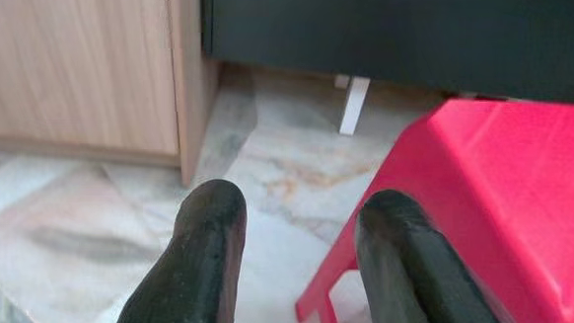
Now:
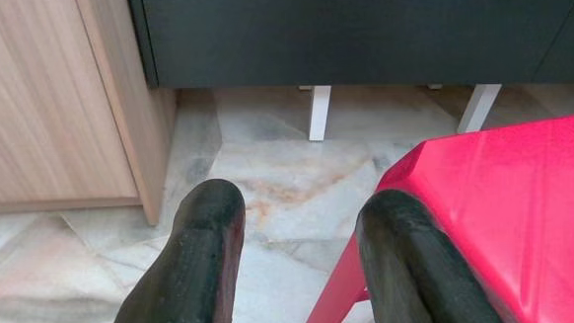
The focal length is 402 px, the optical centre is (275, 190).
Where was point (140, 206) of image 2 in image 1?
[177, 168]
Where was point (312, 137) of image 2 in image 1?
[342, 131]
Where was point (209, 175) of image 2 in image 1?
[242, 151]
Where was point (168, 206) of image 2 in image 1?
[201, 172]
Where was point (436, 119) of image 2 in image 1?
hidden
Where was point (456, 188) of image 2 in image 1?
[487, 141]
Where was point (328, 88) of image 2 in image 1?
[366, 85]
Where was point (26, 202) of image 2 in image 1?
[75, 146]
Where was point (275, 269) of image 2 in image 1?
[295, 241]
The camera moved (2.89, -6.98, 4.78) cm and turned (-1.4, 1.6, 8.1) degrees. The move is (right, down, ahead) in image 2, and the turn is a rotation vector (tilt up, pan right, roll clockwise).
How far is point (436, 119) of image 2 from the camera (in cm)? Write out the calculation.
Match in image 1: hidden, so can't triangulate
Depth ≈ 106.7 cm
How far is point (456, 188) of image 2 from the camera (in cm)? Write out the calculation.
Match in image 1: (487, 141)
Lens distortion: small
Corrected for the turn = (487, 141) rotated by (1.4, -1.6, -8.1) degrees = (464, 103)
Disparity in y = 103 − 188 = -85 px
Pixels from centre = 103 − 190 = -87 px
Depth = (focal length × move down − pixels from centre × move ahead) ÷ disparity = (402 × (-6.98) − (-87) × 4.78) ÷ (-85) = (-2805.96 − (-415.86)) ÷ (-85) = -2390.1 ÷ (-85) = 28.1 cm
